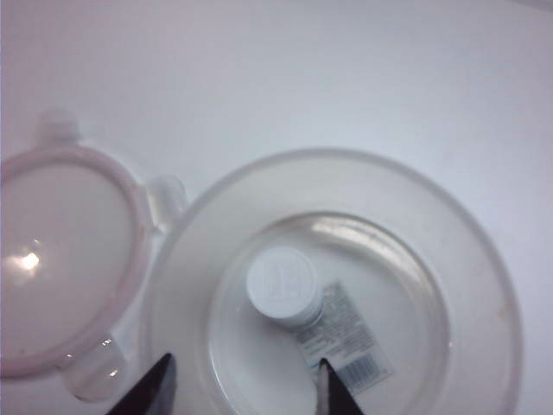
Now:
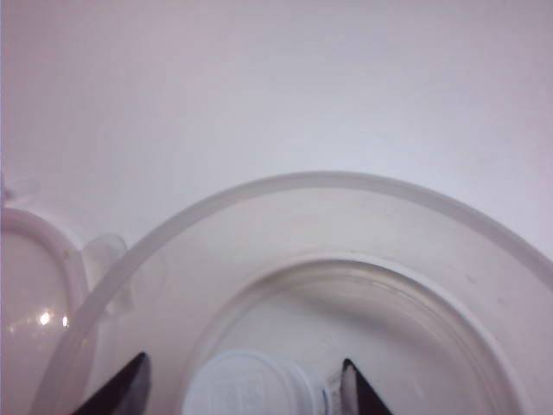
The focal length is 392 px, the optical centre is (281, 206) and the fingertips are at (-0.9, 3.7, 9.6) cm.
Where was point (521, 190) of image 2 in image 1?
[473, 175]
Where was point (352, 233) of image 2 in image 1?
[348, 194]
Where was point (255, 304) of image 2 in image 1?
[273, 237]
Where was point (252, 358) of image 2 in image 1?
[292, 252]
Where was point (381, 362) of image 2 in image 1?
[359, 282]
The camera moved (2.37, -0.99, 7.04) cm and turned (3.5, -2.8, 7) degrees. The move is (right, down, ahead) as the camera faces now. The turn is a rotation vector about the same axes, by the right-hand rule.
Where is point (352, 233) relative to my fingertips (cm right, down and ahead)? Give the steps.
In image 1: (348, 194)
Lens distortion: small
With the camera's turn undone = (348, 194) rotated by (-3.5, 2.8, -7) degrees = (367, 209)
Shift in y = 209 − 233 = -24 px
Pixels from centre = 209 − 206 = 3 px
Depth = (focal length × move down − pixels from centre × move ahead) / shift = (392 × (-0.99) − 3 × 7.04) / (-24) = (-388.08 − 21.12) / (-24) = -409.2 / (-24) = 17.1 cm
Right of the camera = (x − centre x) × depth / focal length = (352 − 281) × 17.1 / 392 = 3.1 cm
Down from the camera = (y − centre y) × depth / focal length = (233 − 206) × 17.1 / 392 = 1.2 cm
Offset = (right, down, depth) − fingertips = (3.1, 1.2, 17.1) − (-0.9, 3.7, 9.6) = (4.0, -2.5, 7.5) cm
Would the fingertips close on that exact spot? no
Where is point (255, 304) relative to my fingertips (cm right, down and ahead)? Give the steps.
In image 1: (273, 237)
Lens distortion: small
With the camera's turn undone = (273, 237) rotated by (-3.5, 2.8, -7) degrees = (297, 261)
Shift in y = 261 − 304 = -43 px
Pixels from centre = 261 − 206 = 55 px
Depth = (focal length × move down − pixels from centre × move ahead) / shift = (392 × (-0.99) − 55 × 7.04) / (-43) = (-388.08 − 387.2) / (-43) = -775.28 / (-43) = 18.0 cm
Right of the camera = (x − centre x) × depth / focal length = (255 − 281) × 18.0 / 392 = -1.2 cm
Down from the camera = (y − centre y) × depth / focal length = (304 − 206) × 18.0 / 392 = 4.5 cm
Offset = (right, down, depth) − fingertips = (-1.2, 4.5, 18.0) − (-0.9, 3.7, 9.6) = (-0.3, 0.8, 8.4) cm
Would the fingertips close on that exact spot? no
